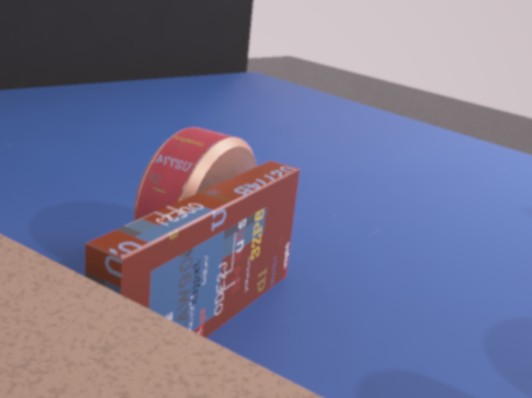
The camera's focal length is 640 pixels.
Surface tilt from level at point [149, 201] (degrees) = 72
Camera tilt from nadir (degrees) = 68
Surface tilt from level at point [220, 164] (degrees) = 89
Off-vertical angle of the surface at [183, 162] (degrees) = 52
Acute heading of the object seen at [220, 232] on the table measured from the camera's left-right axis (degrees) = 60
